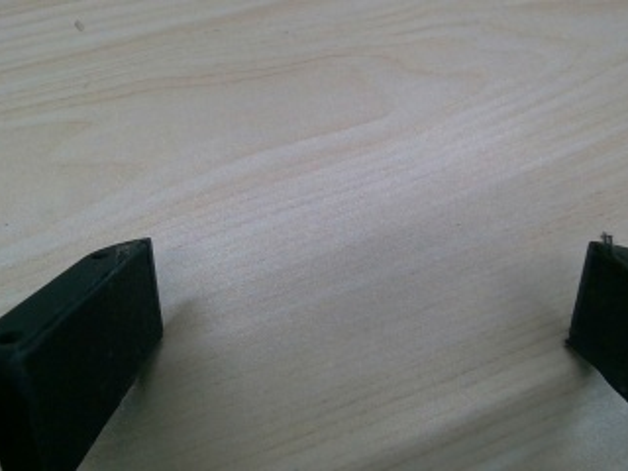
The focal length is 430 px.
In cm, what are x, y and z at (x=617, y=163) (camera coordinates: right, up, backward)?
(8.4, 2.0, -11.4)

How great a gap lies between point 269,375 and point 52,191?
0.078 metres

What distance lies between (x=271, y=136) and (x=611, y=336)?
0.093 metres

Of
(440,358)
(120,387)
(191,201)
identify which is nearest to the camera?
(120,387)

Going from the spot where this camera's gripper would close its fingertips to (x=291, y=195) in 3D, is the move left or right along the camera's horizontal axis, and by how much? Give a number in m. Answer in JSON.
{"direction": "left", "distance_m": 0.020}

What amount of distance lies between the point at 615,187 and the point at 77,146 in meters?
0.149

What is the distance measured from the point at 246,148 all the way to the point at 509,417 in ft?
0.304

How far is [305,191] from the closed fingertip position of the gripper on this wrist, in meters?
0.024

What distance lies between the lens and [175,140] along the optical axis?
0.402 ft

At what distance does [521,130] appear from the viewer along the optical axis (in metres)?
0.120

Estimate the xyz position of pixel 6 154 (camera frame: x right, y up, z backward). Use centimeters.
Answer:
(-8.7, 2.3, -12.2)

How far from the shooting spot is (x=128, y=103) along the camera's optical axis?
130mm

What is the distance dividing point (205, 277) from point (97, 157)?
50mm

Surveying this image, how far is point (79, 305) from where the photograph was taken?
0.207ft

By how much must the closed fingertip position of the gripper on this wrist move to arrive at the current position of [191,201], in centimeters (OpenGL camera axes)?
(-4.6, 1.6, -0.1)

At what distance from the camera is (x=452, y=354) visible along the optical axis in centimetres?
9.3

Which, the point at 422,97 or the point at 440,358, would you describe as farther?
the point at 422,97

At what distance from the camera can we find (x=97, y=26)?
146 millimetres

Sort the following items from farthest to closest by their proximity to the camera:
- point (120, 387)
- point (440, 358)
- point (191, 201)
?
1. point (191, 201)
2. point (440, 358)
3. point (120, 387)

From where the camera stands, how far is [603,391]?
0.089 m

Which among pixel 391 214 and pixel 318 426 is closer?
pixel 318 426

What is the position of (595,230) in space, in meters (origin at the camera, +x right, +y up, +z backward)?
(0.072, 0.001, -0.105)

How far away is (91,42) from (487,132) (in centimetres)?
13.1

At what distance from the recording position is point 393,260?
0.104 metres

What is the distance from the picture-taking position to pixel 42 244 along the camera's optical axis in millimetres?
109

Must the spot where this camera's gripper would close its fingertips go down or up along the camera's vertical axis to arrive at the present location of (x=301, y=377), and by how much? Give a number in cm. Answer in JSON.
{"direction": "down", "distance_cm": 2.5}

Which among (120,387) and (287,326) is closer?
(120,387)
